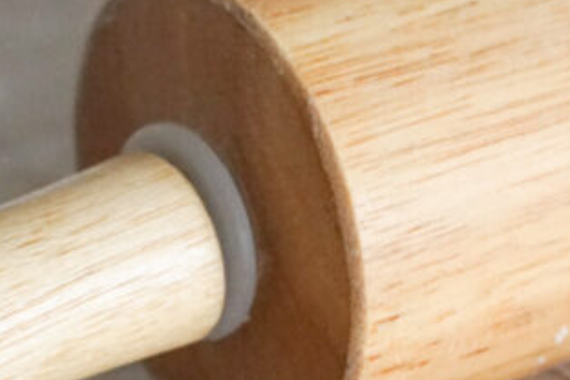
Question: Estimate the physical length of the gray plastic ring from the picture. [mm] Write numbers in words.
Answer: twenty-seven millimetres

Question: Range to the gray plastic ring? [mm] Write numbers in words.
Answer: three hundred seventy-eight millimetres

